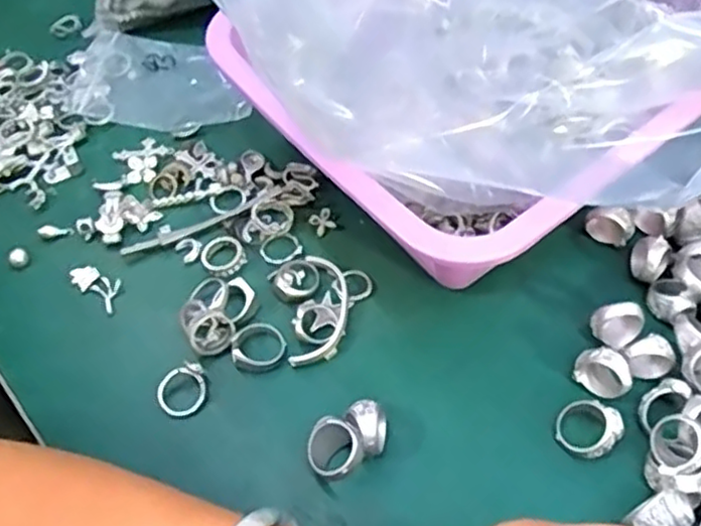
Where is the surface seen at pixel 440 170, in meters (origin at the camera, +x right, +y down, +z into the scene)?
(0.044, -0.044, 0.332)

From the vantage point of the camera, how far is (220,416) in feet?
1.113

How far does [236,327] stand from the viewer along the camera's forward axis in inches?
14.10

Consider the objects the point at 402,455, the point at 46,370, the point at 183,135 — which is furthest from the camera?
the point at 183,135

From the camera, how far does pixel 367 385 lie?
34.2 cm

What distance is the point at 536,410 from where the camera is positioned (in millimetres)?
330

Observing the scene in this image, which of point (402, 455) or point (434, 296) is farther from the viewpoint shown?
point (434, 296)

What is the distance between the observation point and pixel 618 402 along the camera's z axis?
0.329 metres

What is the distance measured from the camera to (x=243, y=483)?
1.067ft

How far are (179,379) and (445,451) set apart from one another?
136 millimetres

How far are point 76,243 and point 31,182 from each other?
0.058 m

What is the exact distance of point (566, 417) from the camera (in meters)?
0.326

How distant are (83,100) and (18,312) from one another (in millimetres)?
152

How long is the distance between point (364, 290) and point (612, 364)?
132 mm

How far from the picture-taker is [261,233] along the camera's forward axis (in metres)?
0.397

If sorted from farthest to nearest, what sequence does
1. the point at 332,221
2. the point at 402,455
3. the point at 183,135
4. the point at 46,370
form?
the point at 183,135 > the point at 332,221 > the point at 46,370 > the point at 402,455

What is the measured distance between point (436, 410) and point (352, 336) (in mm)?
58

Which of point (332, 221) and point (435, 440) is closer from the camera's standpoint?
point (435, 440)

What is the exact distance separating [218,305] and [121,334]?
0.174 feet

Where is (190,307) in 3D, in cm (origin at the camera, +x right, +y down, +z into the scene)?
(-8.0, 2.3, 35.4)

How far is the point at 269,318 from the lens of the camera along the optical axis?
1.206ft

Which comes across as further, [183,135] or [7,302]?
[183,135]

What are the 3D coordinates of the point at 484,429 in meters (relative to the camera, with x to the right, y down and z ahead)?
(0.064, 0.080, 0.328)
